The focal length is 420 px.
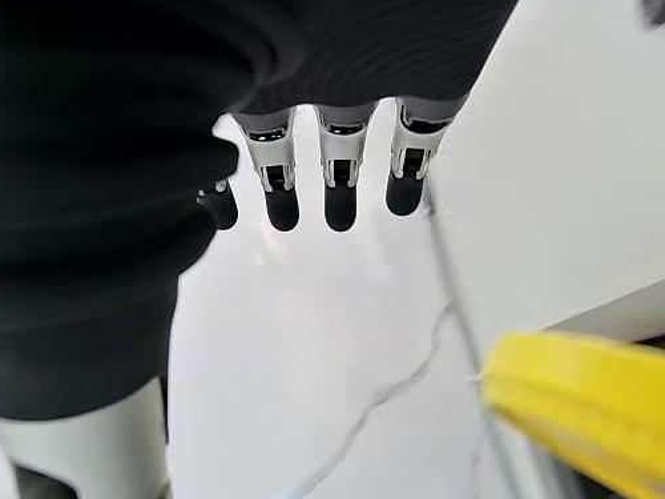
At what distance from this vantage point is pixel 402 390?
49.3 centimetres

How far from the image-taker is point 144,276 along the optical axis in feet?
0.20

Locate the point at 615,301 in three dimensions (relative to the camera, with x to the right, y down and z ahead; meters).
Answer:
(0.191, 0.035, 0.289)

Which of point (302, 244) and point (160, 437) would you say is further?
point (302, 244)

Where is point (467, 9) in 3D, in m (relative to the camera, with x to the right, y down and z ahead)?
(0.024, -0.042, 0.077)

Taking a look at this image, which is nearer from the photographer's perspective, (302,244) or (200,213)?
(200,213)

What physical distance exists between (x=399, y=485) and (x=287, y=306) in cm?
24.2

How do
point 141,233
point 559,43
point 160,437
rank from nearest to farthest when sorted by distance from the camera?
point 141,233, point 160,437, point 559,43

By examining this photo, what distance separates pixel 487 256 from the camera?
0.52 m

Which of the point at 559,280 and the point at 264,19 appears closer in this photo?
the point at 264,19

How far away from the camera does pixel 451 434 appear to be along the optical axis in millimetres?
477

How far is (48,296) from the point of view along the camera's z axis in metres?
0.05

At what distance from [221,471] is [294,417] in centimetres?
10.6

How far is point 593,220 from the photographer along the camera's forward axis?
305mm

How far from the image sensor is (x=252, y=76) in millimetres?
68

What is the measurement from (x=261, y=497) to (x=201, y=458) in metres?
0.08

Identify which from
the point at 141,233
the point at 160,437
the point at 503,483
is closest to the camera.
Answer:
the point at 141,233

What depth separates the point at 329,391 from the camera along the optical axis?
499mm

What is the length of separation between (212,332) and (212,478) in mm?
170

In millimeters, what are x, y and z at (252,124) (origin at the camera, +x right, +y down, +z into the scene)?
(-25, -39, 134)

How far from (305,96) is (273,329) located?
17.88 inches

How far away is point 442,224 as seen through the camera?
53.5 cm

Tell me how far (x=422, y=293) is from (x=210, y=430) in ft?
1.00
